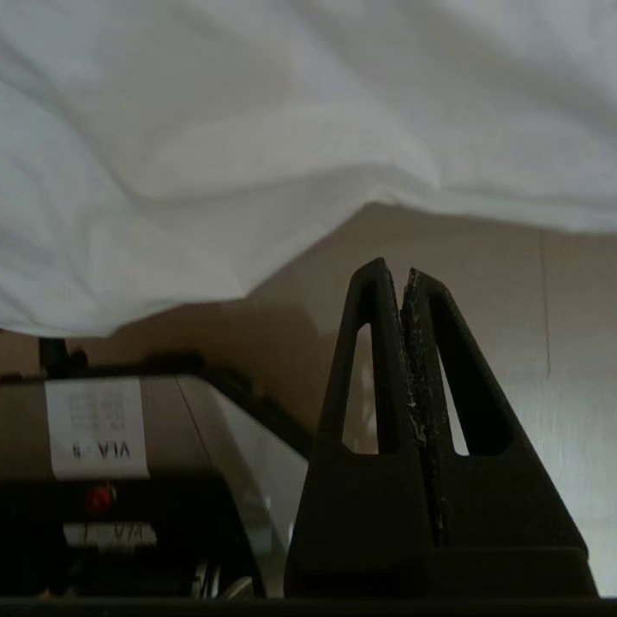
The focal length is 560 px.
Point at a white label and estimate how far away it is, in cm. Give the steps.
Position in the image: (94, 405)
Edges: (94, 379), (98, 477)
Size in pixels = √((98 - 94)² + (477 - 379)²) = 98 px
Real size ≈ 10.0 cm
Depth = focal length × real size / size in pixels = 560 × 10.0 / 98 = 57.1 cm
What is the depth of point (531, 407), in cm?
73.1
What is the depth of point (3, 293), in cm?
32.1
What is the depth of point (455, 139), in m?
0.249
